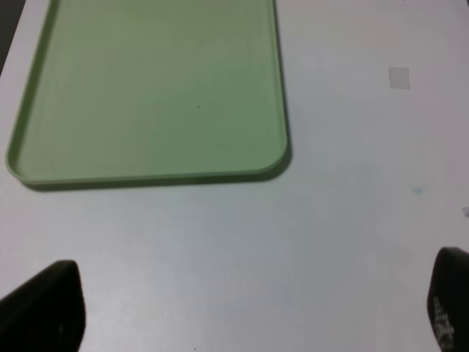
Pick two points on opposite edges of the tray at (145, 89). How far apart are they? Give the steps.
Actual size ≈ 27.5 cm
Edges: (24, 92), (282, 92)
Apparent size = 282 - 24 = 258 px
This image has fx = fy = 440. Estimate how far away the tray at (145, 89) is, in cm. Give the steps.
Distance = focal length × actual size / apparent size = 440 × 27.5 / 258 = 46.9 cm
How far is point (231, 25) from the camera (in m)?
0.524
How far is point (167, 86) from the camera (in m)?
0.480
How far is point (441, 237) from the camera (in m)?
0.371
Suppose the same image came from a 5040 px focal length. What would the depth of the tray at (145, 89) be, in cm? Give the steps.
Distance = focal length × actual size / apparent size = 5040 × 27.5 / 258 = 537.2 cm
